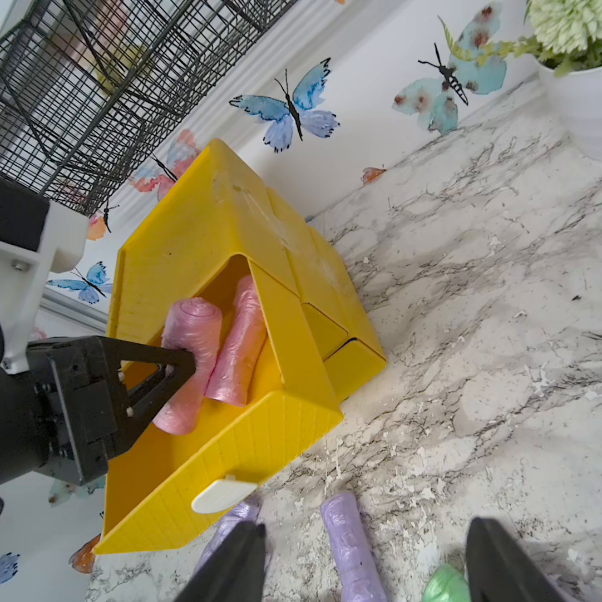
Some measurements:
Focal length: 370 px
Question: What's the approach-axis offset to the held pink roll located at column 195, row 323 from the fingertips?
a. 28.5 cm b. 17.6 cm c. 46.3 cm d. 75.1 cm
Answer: b

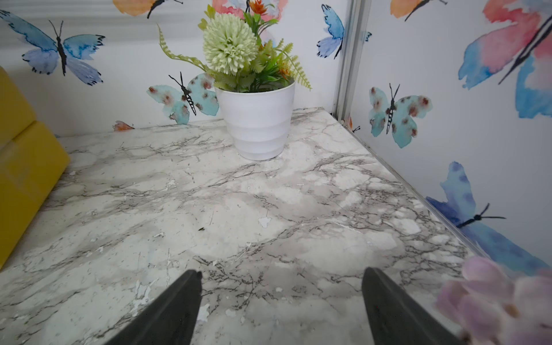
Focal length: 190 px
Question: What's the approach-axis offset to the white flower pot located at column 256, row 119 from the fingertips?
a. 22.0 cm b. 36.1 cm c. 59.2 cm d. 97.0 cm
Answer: a

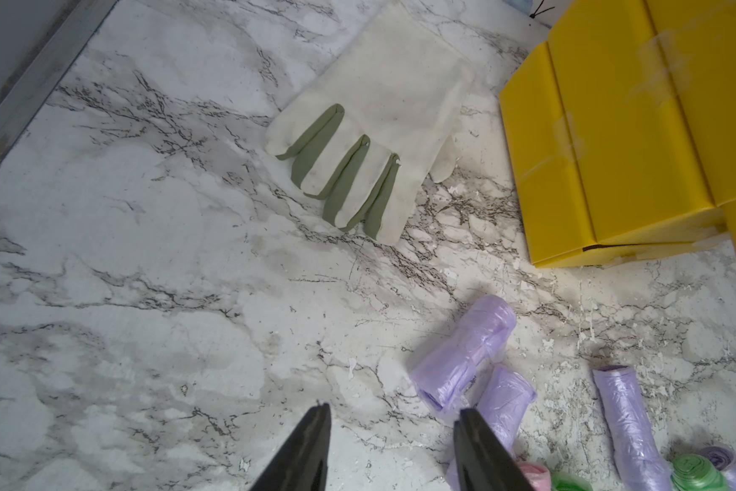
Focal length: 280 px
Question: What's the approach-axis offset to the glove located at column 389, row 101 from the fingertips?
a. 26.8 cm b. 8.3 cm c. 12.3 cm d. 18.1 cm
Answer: a

